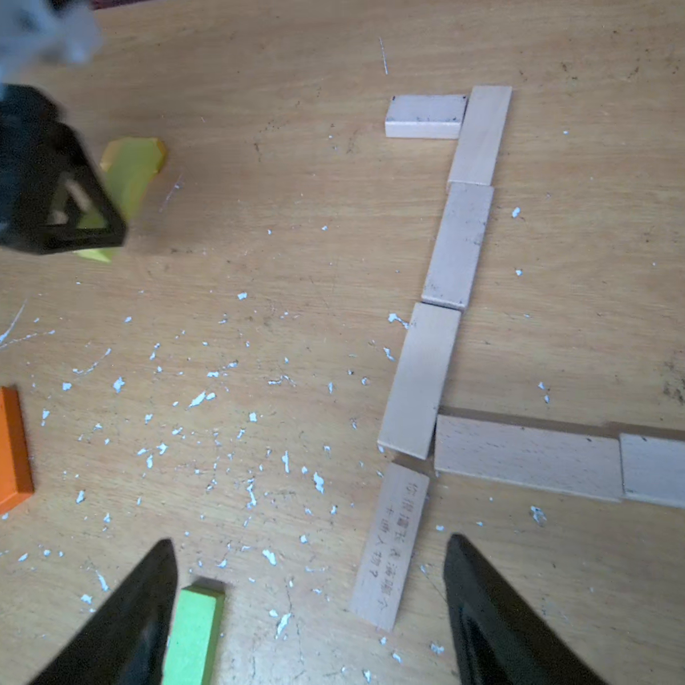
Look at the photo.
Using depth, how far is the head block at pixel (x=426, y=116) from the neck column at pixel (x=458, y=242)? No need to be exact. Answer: Somewhere around 11 cm.
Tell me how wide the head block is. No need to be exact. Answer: 3 cm
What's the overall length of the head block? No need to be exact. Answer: Somewhere around 6 cm.
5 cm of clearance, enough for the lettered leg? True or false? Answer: True
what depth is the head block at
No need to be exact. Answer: About 31 cm.
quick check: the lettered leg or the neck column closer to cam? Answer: The lettered leg is nearer the lens.
